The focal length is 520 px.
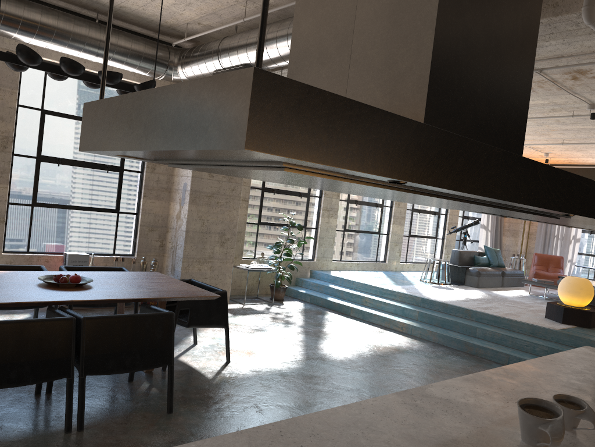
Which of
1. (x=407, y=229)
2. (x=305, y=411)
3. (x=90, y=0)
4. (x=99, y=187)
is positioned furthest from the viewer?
(x=407, y=229)

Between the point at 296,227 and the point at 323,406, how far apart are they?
567cm

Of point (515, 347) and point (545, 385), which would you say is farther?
point (515, 347)

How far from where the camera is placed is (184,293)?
183 inches

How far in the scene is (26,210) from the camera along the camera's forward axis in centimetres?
673

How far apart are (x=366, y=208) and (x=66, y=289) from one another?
7.74 metres

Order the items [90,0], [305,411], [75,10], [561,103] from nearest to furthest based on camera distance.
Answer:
[305,411] → [90,0] → [75,10] → [561,103]

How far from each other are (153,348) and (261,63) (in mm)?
3551

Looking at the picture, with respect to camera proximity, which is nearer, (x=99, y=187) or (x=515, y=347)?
(x=515, y=347)

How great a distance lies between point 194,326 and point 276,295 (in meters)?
3.99

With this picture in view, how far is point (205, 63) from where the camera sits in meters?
6.50

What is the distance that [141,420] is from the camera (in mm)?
3690

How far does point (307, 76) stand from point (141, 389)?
3797mm

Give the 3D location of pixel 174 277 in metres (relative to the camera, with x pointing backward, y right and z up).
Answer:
(-7.73, -1.85, -0.81)

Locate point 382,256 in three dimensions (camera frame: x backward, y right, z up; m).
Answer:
(-11.63, 1.91, -0.75)

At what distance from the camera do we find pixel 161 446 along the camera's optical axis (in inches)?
132

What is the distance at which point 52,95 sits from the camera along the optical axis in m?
6.79

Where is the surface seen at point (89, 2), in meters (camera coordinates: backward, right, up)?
(-6.19, -2.50, 2.65)

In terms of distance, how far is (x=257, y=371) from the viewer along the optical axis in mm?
5051

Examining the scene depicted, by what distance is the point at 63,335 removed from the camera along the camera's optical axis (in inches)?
134

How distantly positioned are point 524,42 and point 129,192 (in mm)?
7153

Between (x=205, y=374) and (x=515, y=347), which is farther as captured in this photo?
(x=515, y=347)

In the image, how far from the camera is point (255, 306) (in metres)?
8.20
